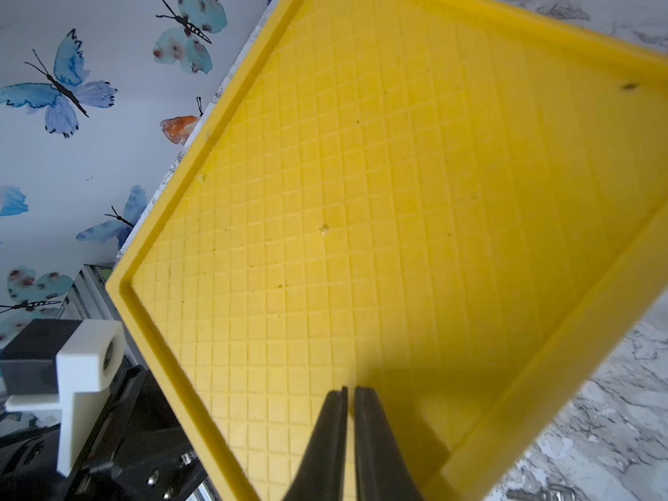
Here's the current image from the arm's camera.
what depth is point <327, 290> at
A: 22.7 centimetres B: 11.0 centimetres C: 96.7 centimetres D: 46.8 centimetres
B

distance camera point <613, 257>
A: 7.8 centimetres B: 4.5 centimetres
A

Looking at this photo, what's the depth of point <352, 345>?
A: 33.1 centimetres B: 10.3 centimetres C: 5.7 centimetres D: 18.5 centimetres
B

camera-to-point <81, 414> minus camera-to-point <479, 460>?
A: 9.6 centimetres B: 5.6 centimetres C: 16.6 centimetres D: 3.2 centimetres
A

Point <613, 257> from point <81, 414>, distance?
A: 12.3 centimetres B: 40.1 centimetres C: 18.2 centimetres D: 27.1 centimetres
D

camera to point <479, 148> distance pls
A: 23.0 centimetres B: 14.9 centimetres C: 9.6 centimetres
C

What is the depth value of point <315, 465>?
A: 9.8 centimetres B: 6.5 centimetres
B

